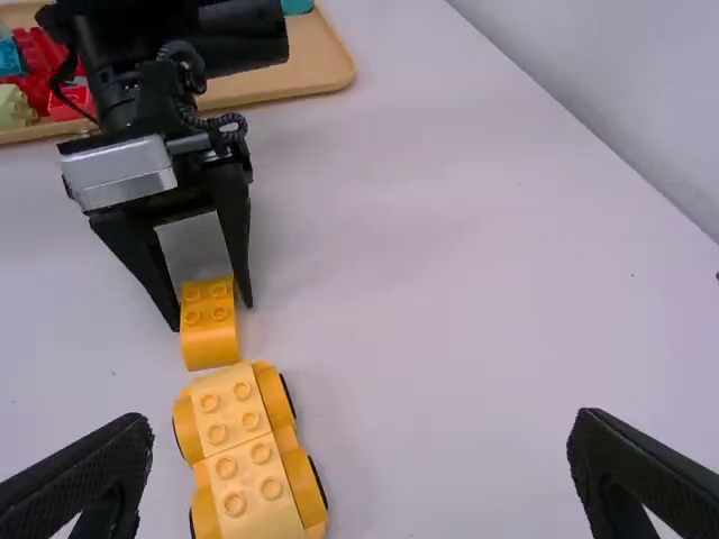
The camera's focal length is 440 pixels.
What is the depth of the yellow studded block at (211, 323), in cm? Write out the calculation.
True size ≈ 3.1 cm
Edges: (181, 327), (236, 321)
Size in the image = √((236 − 181)² + (327 − 321)²) = 55 px
Distance = focal length × true size ÷ size in the image = 440 × 3.1 ÷ 55 = 24.8 cm
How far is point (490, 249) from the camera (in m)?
0.328
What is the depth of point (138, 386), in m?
0.255
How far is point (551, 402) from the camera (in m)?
0.259
